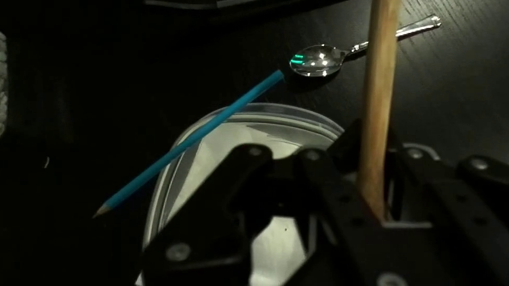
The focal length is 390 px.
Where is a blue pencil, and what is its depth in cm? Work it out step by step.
Position in the image: (191, 139)
Opposite edges: (93, 216), (281, 72)
Apparent span = √((281 - 93)² + (216 - 72)²) = 237 px
Actual span ≈ 17.2 cm
Depth = focal length × actual span / apparent span = 390 × 17.2 / 237 = 28.3 cm
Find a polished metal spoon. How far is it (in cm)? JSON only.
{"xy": [317, 60], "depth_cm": 39.1}
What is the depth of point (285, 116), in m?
0.304
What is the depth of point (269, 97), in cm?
39.7
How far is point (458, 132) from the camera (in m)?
0.356
